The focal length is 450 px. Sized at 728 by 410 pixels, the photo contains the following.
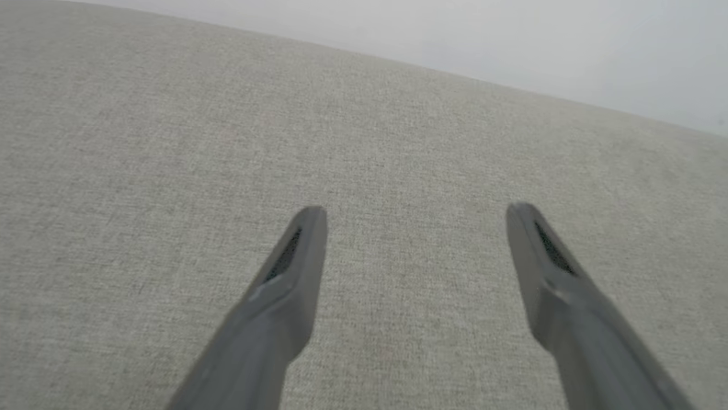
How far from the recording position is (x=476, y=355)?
7.73 inches

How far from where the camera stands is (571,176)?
30.0 centimetres

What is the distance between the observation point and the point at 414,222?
24.4 centimetres

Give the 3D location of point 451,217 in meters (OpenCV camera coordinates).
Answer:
(0.048, 0.006, 0.251)

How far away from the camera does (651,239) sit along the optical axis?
0.868ft

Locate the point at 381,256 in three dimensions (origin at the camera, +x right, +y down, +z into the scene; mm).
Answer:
(8, 24, 225)

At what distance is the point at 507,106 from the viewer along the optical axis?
0.370 m

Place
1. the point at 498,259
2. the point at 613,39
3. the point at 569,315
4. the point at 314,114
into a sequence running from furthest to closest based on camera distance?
the point at 613,39
the point at 314,114
the point at 498,259
the point at 569,315

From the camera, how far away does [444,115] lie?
334 mm

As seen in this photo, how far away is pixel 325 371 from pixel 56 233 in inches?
5.15

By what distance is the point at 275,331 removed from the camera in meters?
0.083

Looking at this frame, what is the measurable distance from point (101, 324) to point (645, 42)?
2.168ft

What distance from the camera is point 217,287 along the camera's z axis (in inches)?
7.99

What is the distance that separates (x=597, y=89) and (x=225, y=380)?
2.191ft

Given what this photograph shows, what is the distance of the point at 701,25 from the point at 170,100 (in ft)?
2.131

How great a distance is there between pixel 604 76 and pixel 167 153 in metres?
0.577

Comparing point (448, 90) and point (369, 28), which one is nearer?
point (448, 90)

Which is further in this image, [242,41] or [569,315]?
[242,41]

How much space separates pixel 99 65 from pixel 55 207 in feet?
0.457

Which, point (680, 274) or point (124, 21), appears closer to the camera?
point (680, 274)

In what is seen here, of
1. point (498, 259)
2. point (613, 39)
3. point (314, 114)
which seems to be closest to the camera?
point (498, 259)

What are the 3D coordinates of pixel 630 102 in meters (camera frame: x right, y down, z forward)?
(0.392, -0.150, 0.619)

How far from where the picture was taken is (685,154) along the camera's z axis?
366 mm
